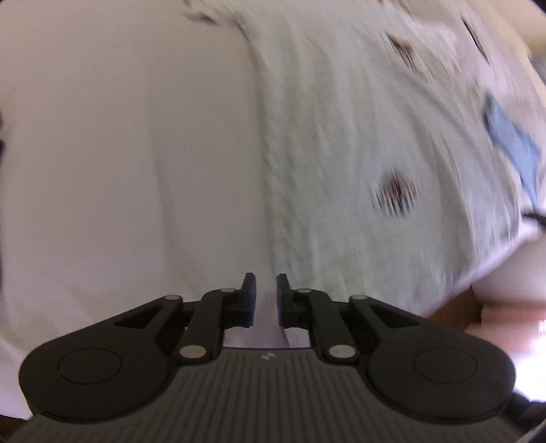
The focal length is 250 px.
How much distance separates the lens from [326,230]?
0.23m

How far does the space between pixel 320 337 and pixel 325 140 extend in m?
0.21

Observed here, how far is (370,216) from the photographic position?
246mm

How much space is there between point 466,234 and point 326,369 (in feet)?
1.17

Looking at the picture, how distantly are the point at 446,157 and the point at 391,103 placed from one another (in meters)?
0.11

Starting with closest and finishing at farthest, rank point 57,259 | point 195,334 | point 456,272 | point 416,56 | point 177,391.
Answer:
point 177,391
point 195,334
point 57,259
point 456,272
point 416,56

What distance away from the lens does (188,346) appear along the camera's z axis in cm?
6.3

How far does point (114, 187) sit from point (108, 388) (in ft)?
0.63

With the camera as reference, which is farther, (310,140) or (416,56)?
(416,56)

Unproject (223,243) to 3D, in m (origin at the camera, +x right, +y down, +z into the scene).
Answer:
(-0.039, 0.016, 0.204)

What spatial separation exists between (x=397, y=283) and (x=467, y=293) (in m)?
1.20

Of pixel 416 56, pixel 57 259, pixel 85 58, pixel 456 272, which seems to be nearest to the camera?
pixel 57 259

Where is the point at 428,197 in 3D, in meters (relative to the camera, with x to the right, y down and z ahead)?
(0.194, -0.032, 0.275)

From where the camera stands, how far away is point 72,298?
16.1 cm

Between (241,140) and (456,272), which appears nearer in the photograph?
(241,140)

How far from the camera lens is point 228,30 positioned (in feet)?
0.84

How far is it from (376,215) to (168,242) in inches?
7.85

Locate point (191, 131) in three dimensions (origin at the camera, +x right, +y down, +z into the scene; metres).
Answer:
(-0.074, -0.086, 0.218)

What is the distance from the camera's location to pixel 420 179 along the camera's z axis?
0.907 feet

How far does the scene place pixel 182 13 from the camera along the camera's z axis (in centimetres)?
25.0

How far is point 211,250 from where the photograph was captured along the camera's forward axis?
0.20 meters

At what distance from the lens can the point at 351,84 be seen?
28.0cm
